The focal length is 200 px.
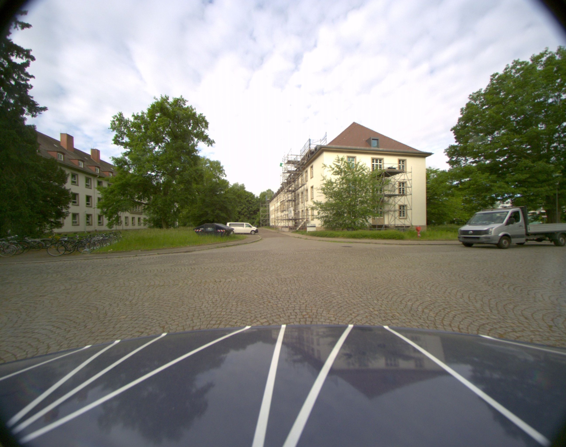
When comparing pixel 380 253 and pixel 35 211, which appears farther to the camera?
pixel 35 211

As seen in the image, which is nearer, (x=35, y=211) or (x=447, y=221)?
(x=35, y=211)

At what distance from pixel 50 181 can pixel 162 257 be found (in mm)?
18642

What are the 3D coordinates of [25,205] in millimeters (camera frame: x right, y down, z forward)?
(-20930, -1598, 16055)

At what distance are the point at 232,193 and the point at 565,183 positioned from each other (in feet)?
195

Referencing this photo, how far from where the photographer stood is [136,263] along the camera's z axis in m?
8.93

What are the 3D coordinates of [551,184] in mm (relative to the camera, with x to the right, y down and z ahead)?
(23612, -3628, 17517)

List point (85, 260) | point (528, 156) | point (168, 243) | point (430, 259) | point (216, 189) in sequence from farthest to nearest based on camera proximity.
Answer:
point (216, 189) → point (528, 156) → point (168, 243) → point (85, 260) → point (430, 259)

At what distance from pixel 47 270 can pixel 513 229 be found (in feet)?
72.9

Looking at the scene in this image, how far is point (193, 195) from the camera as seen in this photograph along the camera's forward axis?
33.8m

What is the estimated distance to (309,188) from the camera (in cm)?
3493

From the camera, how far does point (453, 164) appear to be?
26.8 m

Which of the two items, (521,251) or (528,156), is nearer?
(521,251)

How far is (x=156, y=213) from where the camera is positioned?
114 feet

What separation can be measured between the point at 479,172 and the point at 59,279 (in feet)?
107

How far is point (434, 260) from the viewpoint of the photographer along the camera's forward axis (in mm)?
8735

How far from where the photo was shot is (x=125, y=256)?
37.9ft

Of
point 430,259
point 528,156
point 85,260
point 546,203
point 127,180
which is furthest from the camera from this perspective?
point 127,180

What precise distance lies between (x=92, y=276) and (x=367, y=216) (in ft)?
78.2

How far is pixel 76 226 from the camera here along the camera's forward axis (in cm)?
3454

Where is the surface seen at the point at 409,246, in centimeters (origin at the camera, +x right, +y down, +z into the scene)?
(957, 156, 1515)

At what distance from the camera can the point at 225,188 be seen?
185 ft

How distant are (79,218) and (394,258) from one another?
4896 cm
